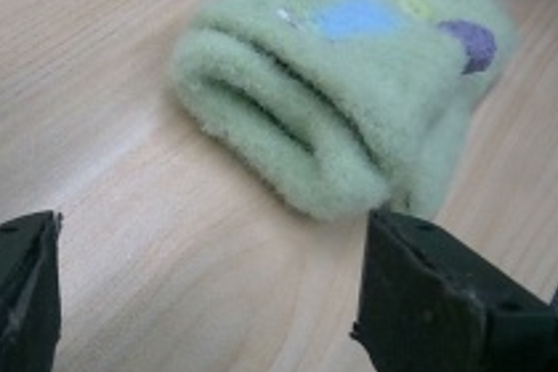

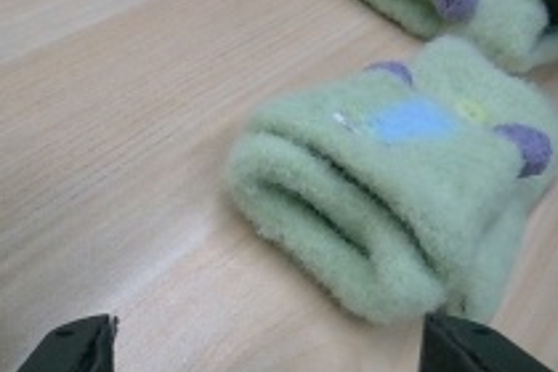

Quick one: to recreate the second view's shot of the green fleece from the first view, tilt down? no
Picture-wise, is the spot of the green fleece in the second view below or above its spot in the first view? below
